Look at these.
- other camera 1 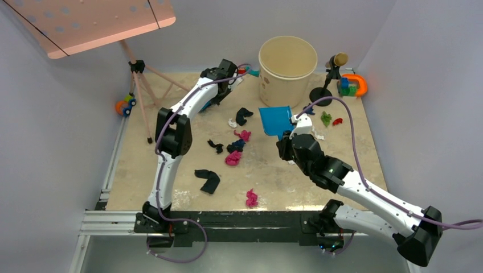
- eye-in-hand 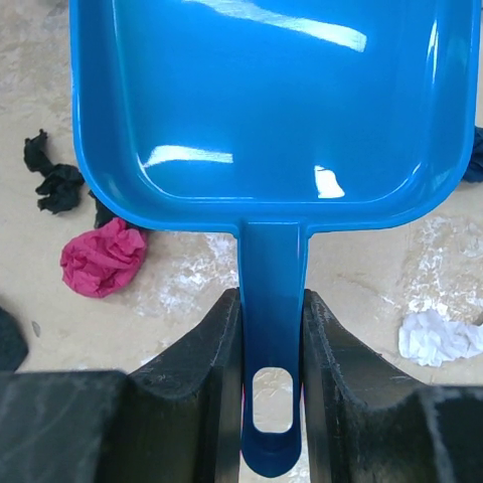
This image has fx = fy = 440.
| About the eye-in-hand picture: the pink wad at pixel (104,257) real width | 4.9 cm. |
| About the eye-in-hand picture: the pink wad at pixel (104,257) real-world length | 7.1 cm. |
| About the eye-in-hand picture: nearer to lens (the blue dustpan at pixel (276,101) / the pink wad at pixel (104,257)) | The blue dustpan. |
